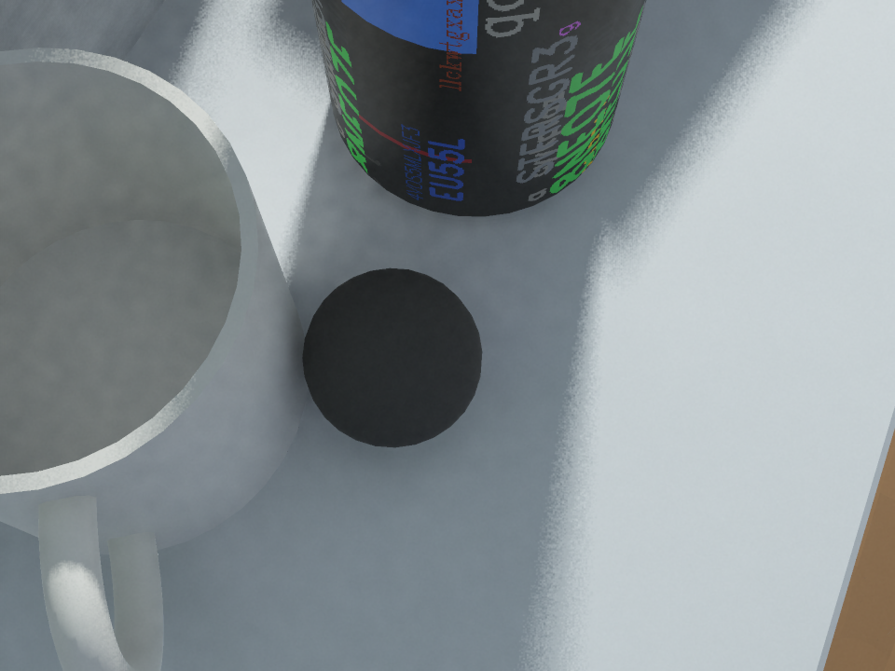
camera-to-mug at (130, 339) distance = 26.9 centimetres
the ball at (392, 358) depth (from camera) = 23.1 centimetres
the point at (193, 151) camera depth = 22.6 centimetres
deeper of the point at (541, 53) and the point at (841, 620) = the point at (841, 620)
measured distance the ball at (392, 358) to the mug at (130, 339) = 7.5 centimetres
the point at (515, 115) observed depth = 23.1 centimetres
